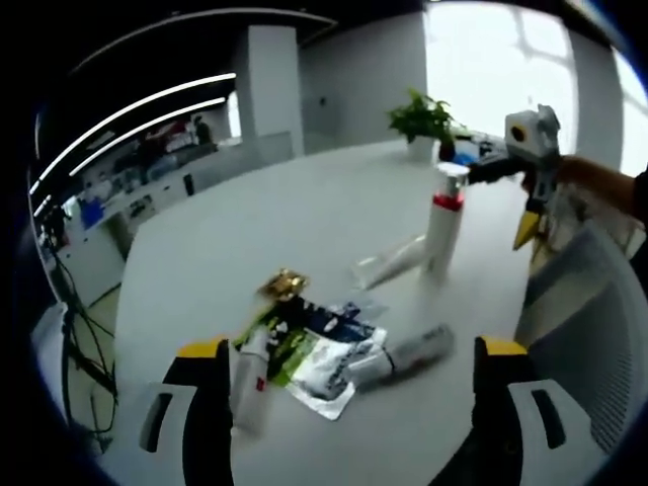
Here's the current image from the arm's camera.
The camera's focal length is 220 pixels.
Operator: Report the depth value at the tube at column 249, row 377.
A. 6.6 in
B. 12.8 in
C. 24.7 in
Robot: A.
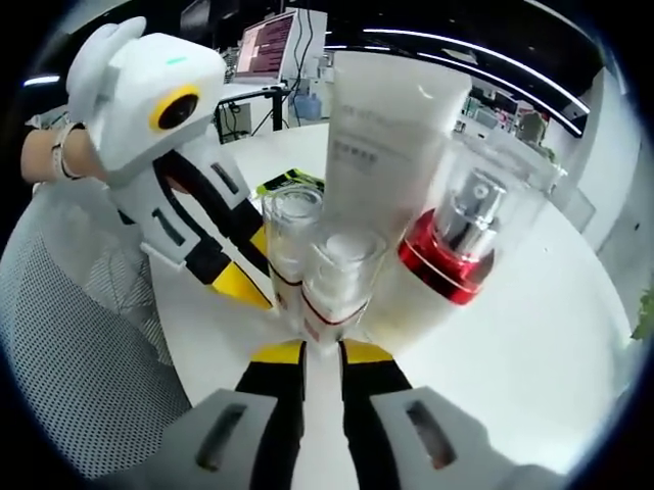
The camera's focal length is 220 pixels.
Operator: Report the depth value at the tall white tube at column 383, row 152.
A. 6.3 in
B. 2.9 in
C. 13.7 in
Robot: B.
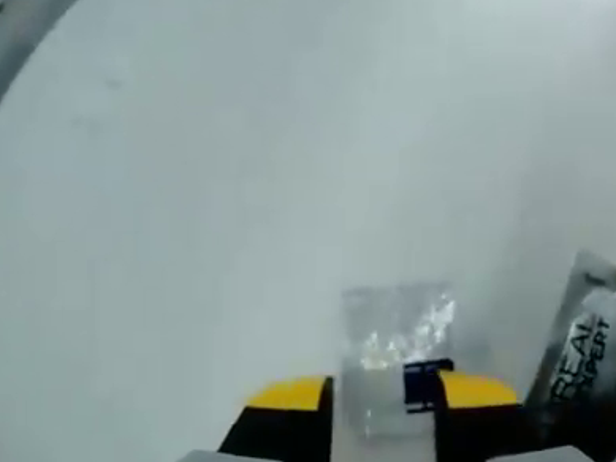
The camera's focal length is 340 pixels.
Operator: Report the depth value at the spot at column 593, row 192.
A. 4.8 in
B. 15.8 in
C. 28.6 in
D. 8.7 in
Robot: A.
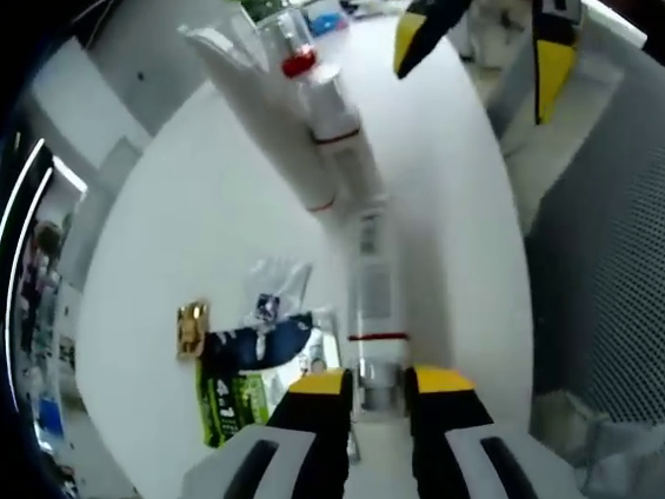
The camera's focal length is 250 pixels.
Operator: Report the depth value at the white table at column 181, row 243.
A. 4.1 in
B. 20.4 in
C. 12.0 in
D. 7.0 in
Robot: C.
